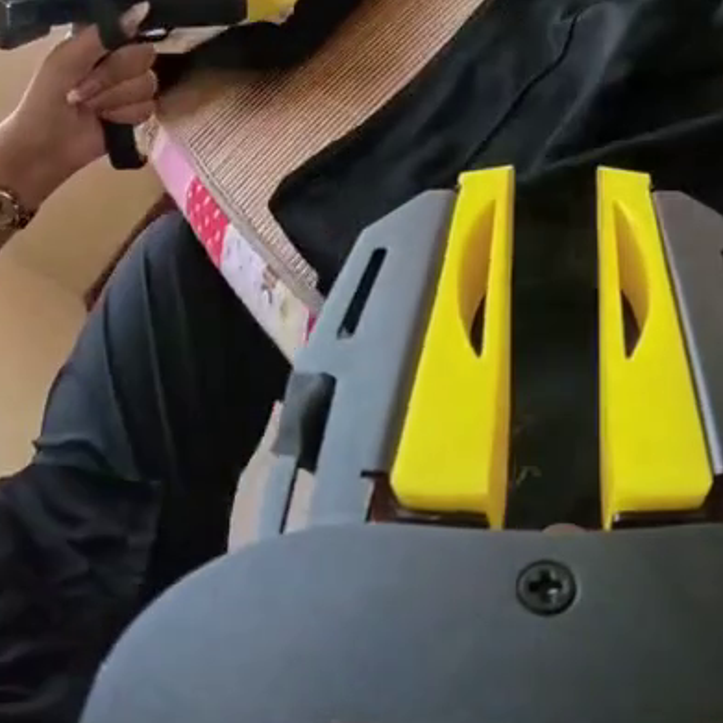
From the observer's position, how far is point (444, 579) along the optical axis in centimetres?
5.7

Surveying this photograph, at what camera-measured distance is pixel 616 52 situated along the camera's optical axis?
0.324m

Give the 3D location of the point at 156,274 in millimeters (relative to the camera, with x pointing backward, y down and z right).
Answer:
(-596, -85, -241)

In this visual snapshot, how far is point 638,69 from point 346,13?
1.378ft

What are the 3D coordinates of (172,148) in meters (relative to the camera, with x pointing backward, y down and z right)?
(-0.670, -0.265, -0.274)

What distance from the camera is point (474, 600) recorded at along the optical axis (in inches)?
2.15

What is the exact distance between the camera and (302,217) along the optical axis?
468 millimetres

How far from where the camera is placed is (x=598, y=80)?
33.1cm

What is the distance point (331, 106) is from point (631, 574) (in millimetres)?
568

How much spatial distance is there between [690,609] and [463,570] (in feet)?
0.081

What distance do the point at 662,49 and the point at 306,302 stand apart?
374 millimetres

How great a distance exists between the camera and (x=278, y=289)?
48.6 cm

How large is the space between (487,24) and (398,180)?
0.204 metres

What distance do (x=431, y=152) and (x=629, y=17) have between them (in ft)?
0.704

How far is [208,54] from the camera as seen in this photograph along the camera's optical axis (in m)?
0.621

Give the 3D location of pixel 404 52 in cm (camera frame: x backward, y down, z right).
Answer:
(-50.0, -33.2, 3.0)

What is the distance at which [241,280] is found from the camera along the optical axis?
52.8 cm

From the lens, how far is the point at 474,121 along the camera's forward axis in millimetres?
403
